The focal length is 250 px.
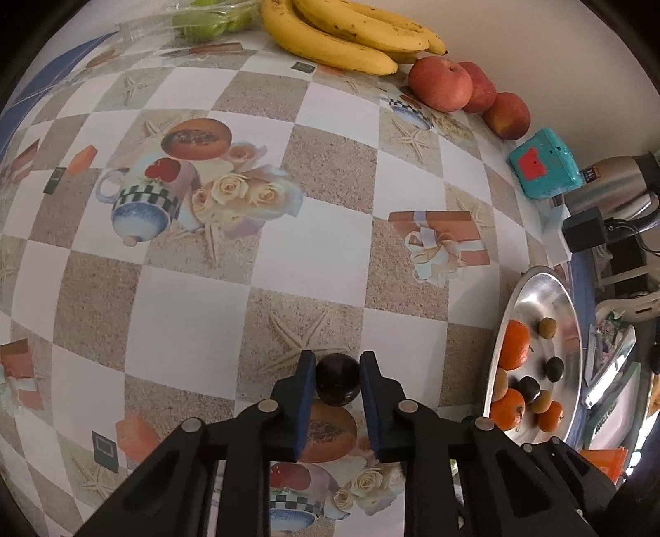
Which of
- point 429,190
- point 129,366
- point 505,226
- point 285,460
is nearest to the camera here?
point 285,460

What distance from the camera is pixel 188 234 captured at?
0.400 ft

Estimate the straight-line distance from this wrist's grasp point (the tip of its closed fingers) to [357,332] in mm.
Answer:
22

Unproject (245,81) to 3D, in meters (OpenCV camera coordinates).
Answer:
(-0.074, -0.173, 0.147)

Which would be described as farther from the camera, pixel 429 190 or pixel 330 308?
pixel 429 190

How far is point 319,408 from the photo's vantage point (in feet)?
0.422

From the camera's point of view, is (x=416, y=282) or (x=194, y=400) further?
(x=416, y=282)

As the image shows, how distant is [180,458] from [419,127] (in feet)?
0.907

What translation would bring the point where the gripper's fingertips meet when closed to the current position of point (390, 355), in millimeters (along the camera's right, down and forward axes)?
(34, 4, 17)

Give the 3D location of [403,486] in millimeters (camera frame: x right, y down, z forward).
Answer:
(48, 136, 133)

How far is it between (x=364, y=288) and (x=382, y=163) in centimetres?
9.8

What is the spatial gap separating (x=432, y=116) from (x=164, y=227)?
268 millimetres

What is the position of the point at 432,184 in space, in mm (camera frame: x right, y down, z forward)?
(81, -88, 185)

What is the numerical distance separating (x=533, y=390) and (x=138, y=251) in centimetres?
31.7

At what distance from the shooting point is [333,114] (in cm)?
16.5

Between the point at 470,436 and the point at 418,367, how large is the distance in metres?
0.091

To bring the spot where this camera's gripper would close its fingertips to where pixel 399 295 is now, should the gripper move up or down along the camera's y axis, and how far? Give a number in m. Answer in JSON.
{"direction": "up", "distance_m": 0.032}

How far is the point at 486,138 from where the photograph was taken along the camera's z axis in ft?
0.808

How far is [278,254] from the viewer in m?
0.136

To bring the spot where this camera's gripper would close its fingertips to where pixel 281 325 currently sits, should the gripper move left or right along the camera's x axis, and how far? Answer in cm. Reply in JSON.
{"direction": "left", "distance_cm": 2.7}

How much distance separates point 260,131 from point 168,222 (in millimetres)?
88

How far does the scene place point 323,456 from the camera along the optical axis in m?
0.123

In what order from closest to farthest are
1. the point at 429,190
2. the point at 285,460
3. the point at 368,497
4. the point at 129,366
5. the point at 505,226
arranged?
the point at 285,460 → the point at 129,366 → the point at 368,497 → the point at 429,190 → the point at 505,226

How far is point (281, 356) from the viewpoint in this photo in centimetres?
12.8

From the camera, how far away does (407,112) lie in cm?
19.5

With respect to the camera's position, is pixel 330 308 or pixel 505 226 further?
pixel 505 226

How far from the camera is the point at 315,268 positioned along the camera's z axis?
5.58 inches
